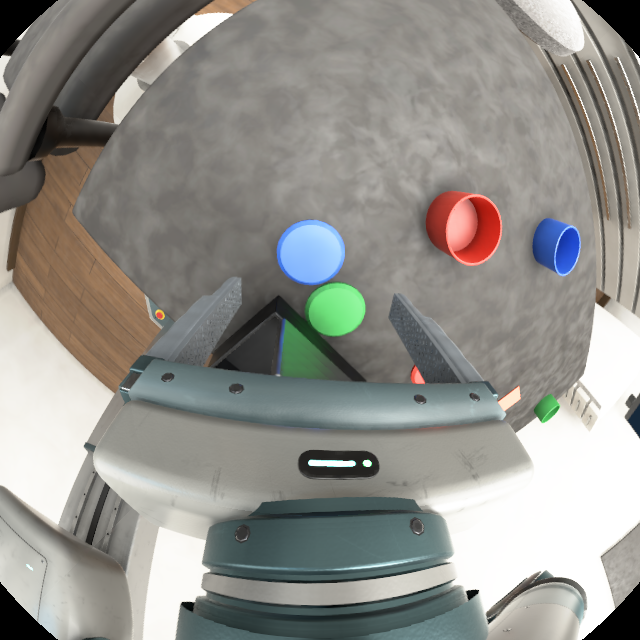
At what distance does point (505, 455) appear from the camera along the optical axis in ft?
0.168

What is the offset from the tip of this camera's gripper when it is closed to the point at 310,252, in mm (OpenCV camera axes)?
(-10, -65, 92)

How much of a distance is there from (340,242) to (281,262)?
7.8 centimetres

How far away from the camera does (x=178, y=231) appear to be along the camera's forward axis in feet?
0.916

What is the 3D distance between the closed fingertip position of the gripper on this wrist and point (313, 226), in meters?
0.120

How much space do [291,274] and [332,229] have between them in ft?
0.252

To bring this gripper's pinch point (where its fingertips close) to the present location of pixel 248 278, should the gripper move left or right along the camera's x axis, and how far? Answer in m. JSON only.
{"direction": "left", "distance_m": 0.094}

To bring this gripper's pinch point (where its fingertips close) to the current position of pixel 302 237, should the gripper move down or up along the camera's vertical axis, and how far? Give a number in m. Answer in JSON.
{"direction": "up", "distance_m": 0.081}

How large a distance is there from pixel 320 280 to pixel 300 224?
3.02 inches

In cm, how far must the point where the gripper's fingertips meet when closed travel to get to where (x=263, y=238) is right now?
14.0

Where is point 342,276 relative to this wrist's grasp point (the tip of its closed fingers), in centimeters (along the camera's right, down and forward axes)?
(3.2, -3.9, 12.1)

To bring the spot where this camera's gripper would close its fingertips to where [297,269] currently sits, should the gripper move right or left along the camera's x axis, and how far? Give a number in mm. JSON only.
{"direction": "left", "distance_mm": 26}

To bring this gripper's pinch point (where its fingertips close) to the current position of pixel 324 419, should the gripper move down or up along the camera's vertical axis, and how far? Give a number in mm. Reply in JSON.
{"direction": "down", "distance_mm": 46}

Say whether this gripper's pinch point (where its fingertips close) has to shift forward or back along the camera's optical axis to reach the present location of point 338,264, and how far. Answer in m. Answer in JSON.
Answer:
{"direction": "forward", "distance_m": 0.102}

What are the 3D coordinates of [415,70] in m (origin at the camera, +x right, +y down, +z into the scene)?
(0.120, -0.314, 0.184)

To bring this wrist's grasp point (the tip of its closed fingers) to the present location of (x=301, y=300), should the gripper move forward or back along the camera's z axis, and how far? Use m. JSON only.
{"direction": "forward", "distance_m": 0.136}

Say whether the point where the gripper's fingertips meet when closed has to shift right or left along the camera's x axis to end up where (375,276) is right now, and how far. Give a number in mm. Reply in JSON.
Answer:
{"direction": "right", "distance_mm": 78}

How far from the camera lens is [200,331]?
122 millimetres

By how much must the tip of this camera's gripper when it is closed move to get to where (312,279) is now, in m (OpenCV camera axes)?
(-0.008, -0.033, 0.111)

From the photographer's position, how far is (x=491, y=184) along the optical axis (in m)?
0.262
